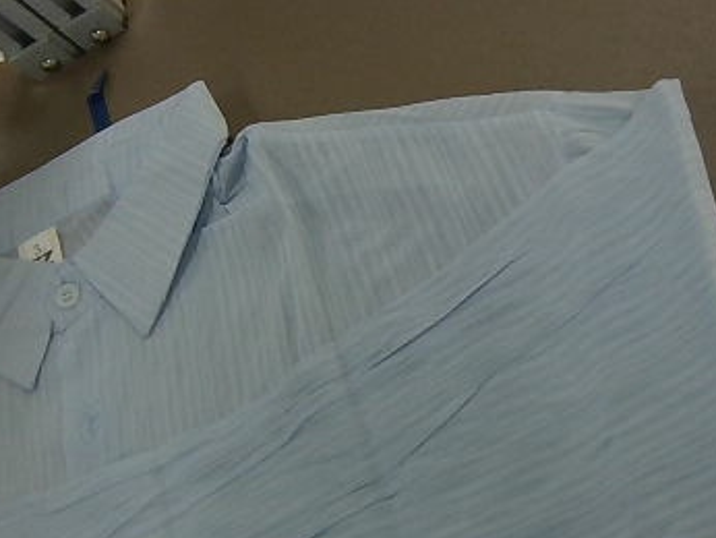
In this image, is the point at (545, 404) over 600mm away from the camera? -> no
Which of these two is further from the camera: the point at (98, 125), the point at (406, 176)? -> the point at (98, 125)
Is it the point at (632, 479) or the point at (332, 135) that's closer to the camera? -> the point at (632, 479)
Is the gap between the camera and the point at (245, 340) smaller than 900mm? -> yes
